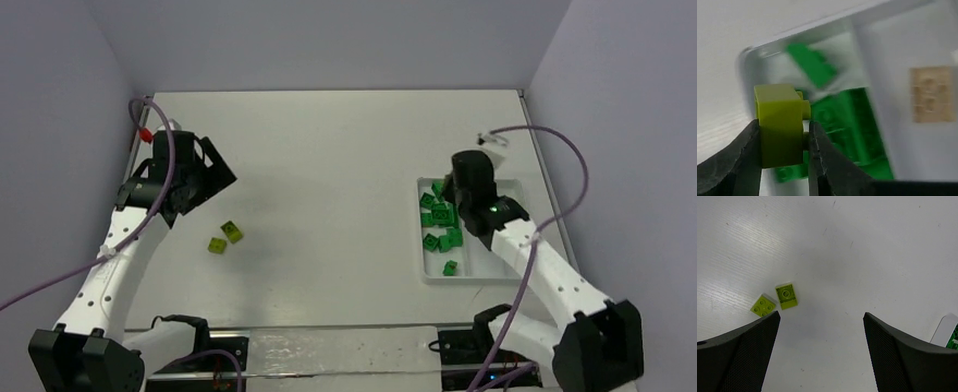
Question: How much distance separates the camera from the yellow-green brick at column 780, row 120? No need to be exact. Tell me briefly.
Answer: Maybe 5 inches.

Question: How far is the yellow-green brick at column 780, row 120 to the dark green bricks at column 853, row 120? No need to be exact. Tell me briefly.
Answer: About 5 inches.

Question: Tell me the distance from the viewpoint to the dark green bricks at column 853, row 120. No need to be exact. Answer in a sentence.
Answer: It's roughly 10 inches from the lens.

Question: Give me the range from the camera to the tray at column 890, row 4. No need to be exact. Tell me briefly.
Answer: Estimated at 10 inches.

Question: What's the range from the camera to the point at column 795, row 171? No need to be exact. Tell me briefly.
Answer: Around 10 inches.

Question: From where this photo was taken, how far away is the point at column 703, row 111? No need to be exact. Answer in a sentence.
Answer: Its depth is about 12 inches.

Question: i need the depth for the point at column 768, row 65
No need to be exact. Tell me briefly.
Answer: Somewhere near 12 inches.

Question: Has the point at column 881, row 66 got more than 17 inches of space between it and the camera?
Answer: Nope.

